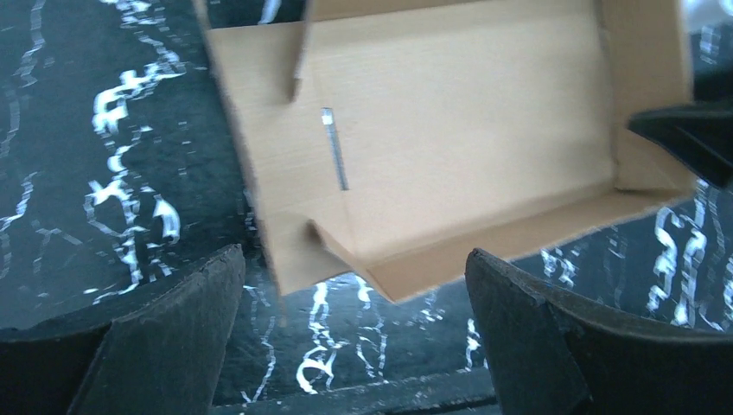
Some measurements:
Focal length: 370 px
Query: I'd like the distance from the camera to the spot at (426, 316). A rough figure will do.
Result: Maybe 30 cm.
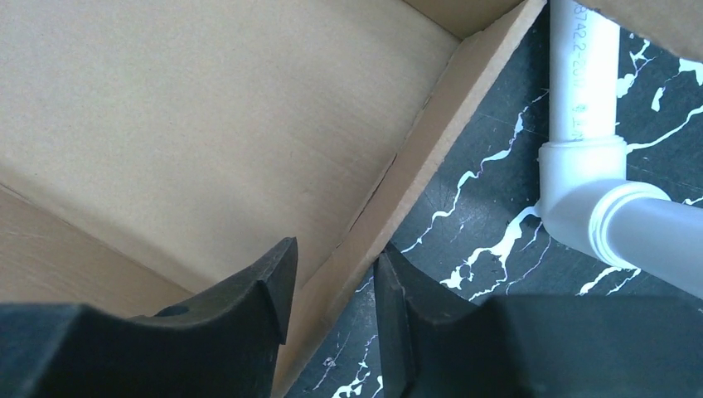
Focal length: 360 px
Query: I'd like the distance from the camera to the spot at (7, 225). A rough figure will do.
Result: Maybe 17 cm.
